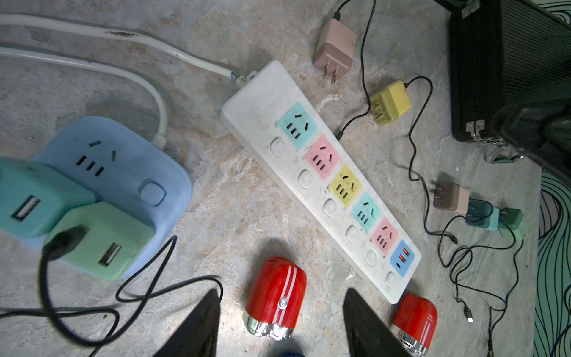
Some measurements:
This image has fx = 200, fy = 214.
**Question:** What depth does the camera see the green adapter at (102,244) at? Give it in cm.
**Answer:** 11.3

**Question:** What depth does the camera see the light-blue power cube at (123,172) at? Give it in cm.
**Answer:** 15.5

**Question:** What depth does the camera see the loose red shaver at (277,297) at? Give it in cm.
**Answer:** 19.6

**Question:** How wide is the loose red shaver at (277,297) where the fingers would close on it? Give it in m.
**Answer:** 0.055

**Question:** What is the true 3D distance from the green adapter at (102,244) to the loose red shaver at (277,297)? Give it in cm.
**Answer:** 14.7

